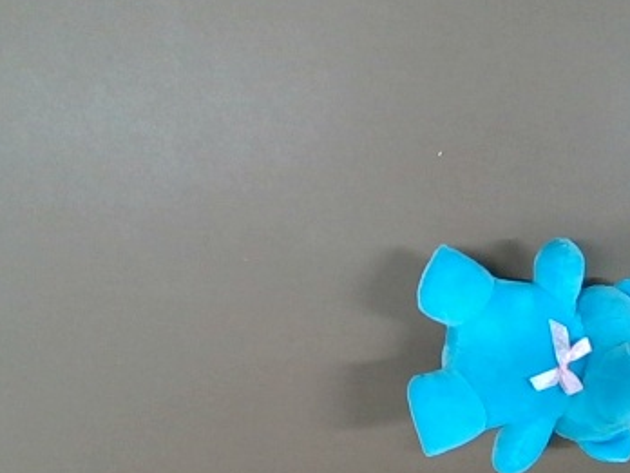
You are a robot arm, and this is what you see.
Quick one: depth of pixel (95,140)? 56.2 cm.
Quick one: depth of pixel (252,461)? 57.7 cm.
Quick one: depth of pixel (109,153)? 56.2 cm.
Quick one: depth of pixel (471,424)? 46.7 cm.
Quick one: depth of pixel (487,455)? 56.1 cm.
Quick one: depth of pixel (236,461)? 57.8 cm.
